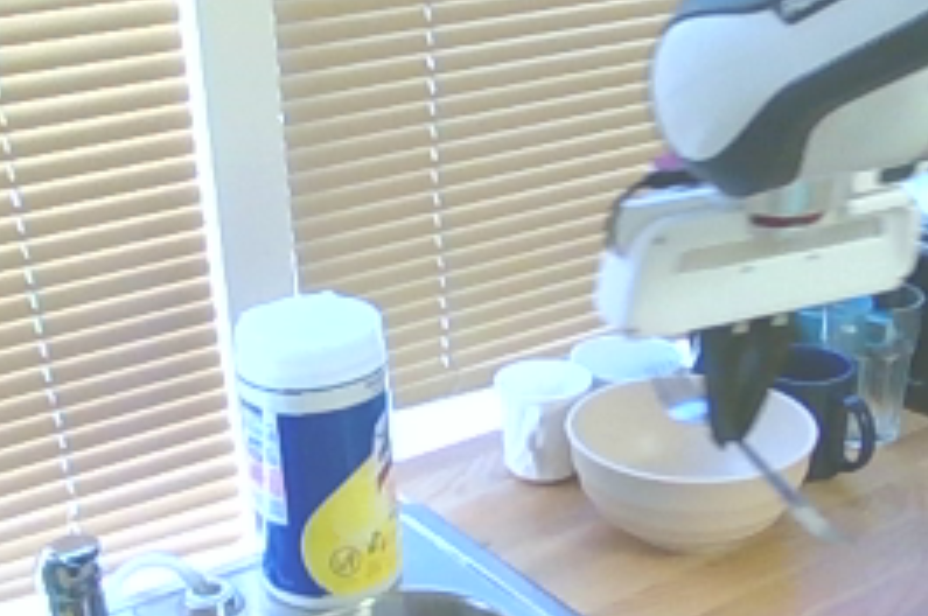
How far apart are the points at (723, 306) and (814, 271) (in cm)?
6.0
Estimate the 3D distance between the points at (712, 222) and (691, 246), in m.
0.018
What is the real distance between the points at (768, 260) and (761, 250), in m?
0.008
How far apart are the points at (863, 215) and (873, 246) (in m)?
0.025
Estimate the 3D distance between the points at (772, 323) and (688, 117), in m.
0.236
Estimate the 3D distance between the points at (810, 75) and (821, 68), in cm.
0.7
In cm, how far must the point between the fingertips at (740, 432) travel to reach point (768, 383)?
4.4
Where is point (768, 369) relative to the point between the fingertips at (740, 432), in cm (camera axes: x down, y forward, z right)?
-4.0, -3.6, 0.8
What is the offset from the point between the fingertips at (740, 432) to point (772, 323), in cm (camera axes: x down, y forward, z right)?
-6.7, -5.4, 0.5
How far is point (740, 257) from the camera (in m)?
0.788
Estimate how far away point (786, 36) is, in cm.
57.5
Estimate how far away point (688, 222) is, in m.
0.761
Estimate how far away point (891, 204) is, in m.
0.789
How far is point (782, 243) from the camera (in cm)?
79.4
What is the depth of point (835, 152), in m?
0.625
